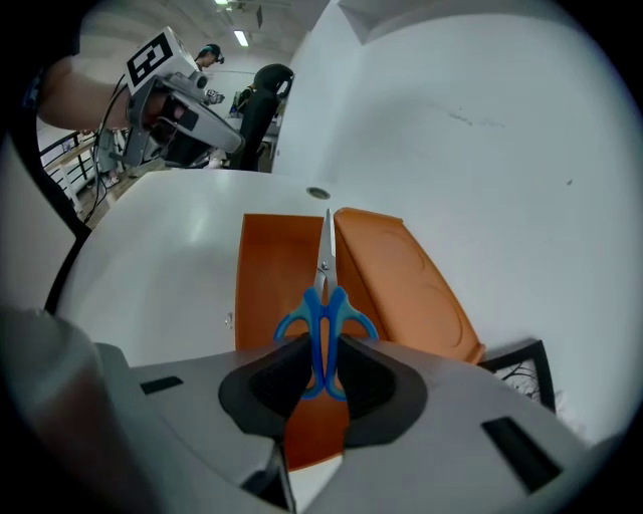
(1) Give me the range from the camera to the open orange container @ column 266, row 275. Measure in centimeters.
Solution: I'd estimate 20 centimeters.
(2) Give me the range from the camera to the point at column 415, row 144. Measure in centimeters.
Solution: I'd estimate 22 centimeters.
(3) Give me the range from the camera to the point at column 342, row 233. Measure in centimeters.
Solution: I'd estimate 21 centimeters.
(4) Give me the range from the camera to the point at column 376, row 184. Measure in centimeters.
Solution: I'd estimate 33 centimeters.
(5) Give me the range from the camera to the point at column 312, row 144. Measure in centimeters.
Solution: I'd estimate 63 centimeters.
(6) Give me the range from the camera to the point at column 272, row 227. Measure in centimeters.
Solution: I'd estimate 21 centimeters.
